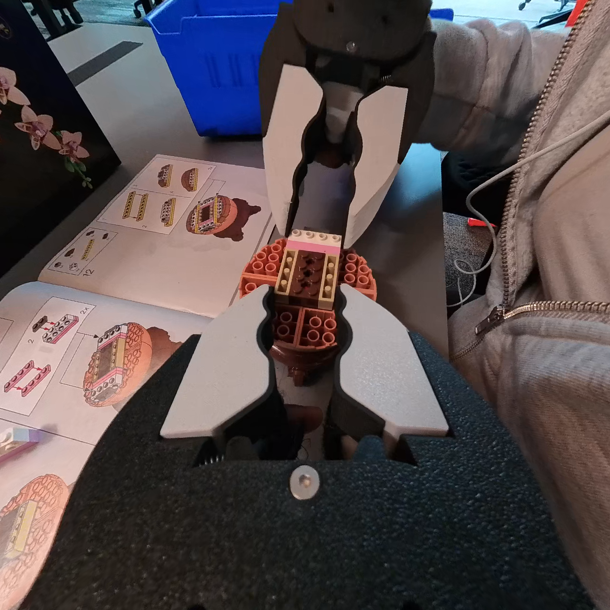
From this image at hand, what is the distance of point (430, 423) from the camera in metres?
0.06

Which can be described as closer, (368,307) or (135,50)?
(368,307)

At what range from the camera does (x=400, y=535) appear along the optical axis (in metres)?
0.04

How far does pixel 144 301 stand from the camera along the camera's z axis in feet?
0.68

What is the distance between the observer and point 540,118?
15.7 cm

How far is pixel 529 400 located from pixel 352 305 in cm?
10.2

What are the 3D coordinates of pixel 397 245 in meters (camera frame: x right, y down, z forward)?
(0.087, -0.055, 0.239)

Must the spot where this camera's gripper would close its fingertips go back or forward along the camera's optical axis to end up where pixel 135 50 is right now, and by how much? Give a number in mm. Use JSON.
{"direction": "forward", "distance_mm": 351}

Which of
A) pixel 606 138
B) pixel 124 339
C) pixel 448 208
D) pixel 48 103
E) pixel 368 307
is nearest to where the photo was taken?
pixel 368 307

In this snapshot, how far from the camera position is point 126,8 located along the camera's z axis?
2787 millimetres

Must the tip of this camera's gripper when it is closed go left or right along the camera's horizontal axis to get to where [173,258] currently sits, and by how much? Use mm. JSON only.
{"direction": "left", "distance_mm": 118}

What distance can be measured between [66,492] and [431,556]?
0.642ft

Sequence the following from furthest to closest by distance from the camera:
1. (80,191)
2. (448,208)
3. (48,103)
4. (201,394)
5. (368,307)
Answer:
(448,208) > (80,191) > (48,103) > (368,307) > (201,394)

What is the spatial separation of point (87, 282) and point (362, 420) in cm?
25.3

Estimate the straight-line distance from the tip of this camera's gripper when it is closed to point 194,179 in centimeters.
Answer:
23.4

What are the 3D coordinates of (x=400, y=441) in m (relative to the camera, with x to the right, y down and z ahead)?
(0.023, 0.033, 0.062)

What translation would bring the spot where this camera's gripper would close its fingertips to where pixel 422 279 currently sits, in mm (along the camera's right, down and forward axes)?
(100, -13, 76)

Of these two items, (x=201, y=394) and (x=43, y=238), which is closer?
(x=201, y=394)

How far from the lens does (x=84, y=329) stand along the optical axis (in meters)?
0.19

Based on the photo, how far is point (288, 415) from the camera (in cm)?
12.0

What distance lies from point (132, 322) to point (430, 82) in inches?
9.63

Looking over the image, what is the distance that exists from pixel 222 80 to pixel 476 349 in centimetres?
35.0

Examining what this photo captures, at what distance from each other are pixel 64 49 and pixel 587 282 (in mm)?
850

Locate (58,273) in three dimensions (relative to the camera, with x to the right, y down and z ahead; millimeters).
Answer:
(-212, -28, 221)

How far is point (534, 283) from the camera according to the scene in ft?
0.60

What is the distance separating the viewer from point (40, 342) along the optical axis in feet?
0.60
